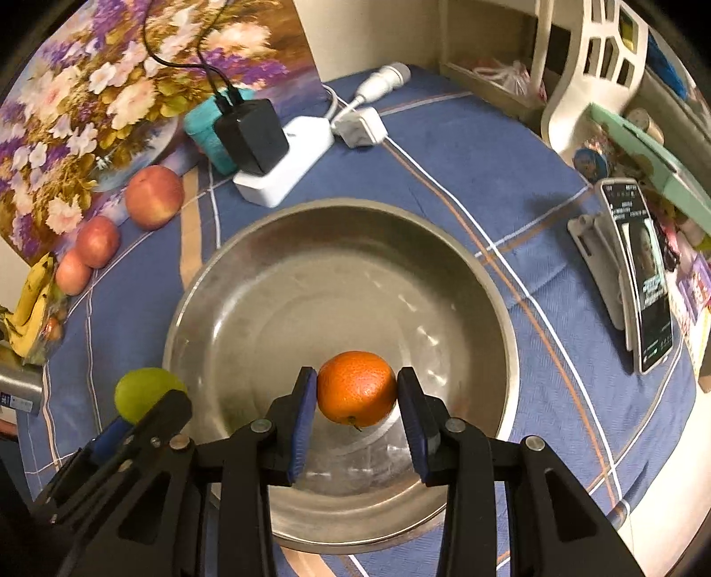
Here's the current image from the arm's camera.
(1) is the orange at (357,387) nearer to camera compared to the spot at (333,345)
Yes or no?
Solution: yes
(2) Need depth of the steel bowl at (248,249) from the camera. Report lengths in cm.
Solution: approximately 19.8 cm
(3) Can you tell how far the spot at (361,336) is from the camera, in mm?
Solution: approximately 186 mm
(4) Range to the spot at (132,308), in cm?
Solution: approximately 22.6 cm
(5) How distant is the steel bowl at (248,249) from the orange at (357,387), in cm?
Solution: approximately 14.5 cm
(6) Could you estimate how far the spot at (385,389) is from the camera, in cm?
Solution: approximately 11.1 cm
